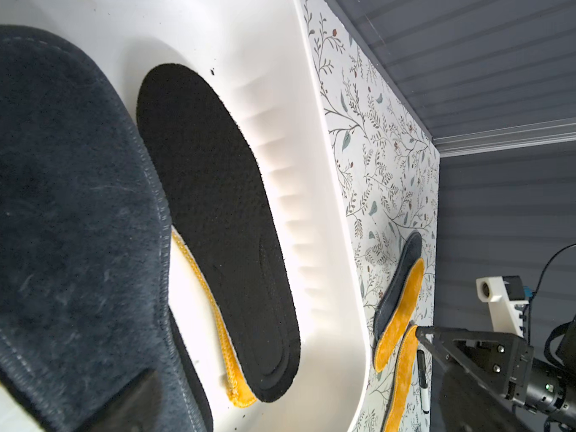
**Seen from in front of a backlit sign showing this photo, does the black insole at [203, 158] appear to the left or right of the orange-yellow insole at [402, 313]?**
Left.

**To centre the orange-yellow insole at [402, 313] in a zoomed-in view, which direction should the view window pan, right or left?**
Right.

**Using the usual image convention with the origin at the top-left corner, which has a smaller row index: the black insole at [203, 158] or the orange-yellow insole at [402, 313]?**
The black insole.

